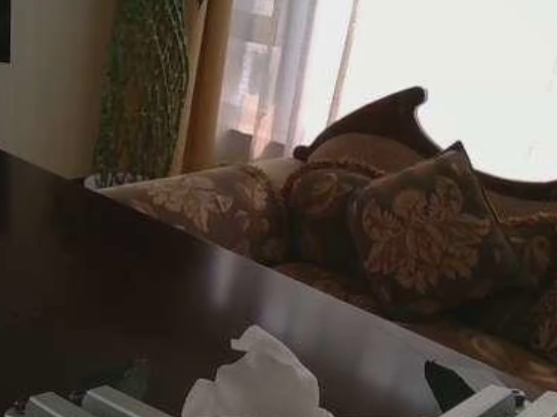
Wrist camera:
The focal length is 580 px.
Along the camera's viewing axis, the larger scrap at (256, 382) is 27 cm out.
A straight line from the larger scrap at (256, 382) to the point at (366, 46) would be 222 cm long.
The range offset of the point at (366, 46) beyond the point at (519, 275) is 104 cm.
